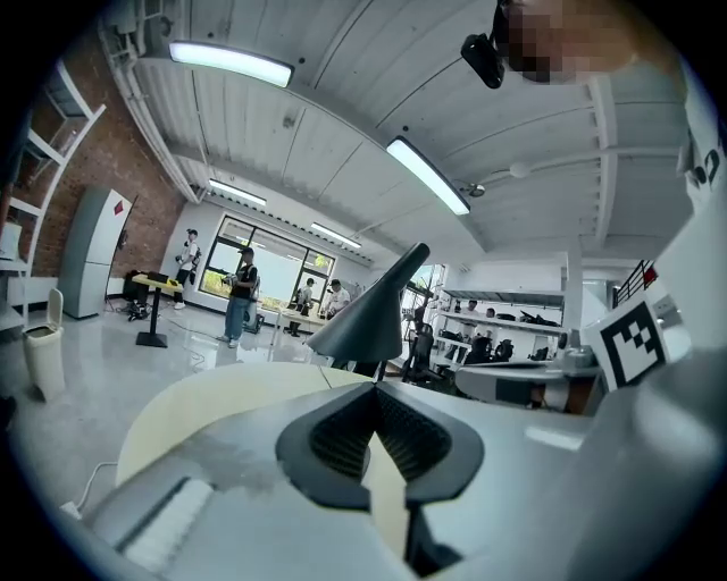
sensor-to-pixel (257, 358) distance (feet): 6.8
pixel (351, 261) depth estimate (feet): 15.7
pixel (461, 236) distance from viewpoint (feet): 8.3
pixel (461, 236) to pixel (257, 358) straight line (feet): 11.9
